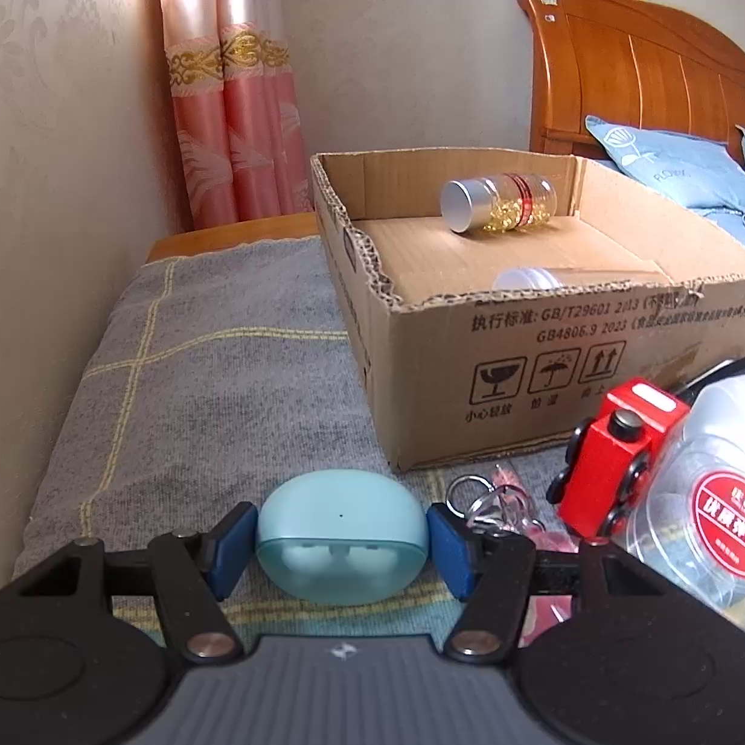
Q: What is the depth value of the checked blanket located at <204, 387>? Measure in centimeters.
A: About 21.9 centimeters
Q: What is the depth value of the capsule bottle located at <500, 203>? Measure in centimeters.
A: About 29.5 centimeters
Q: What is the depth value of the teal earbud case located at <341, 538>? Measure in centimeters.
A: About 12.2 centimeters
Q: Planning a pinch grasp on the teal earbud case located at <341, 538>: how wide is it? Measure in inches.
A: About 2.0 inches
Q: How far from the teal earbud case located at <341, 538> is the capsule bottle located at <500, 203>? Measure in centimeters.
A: About 27.9 centimeters
